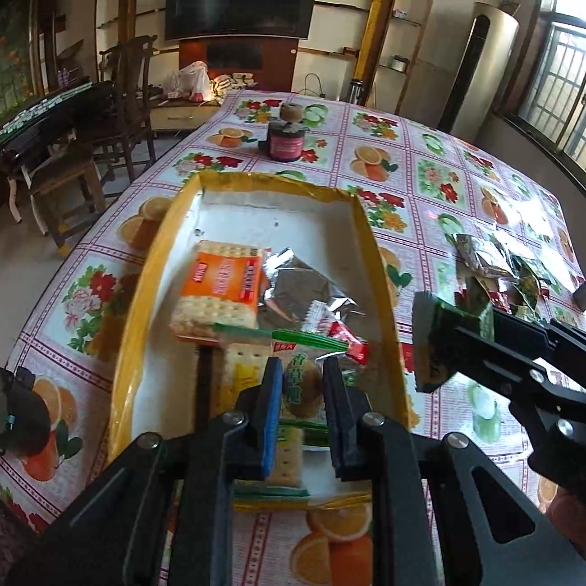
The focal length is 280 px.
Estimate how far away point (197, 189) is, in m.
0.265
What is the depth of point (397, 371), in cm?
18.2
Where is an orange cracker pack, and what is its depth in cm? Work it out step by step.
Pixel: (221, 286)
Edge pixels: (182, 288), (257, 298)
Size in pixels = √((257 - 182)² + (298 - 288)²) = 76 px
Real size ≈ 5.5 cm
Depth = focal length × real size / size in pixels = 280 × 5.5 / 76 = 20.3 cm
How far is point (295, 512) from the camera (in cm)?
14.2
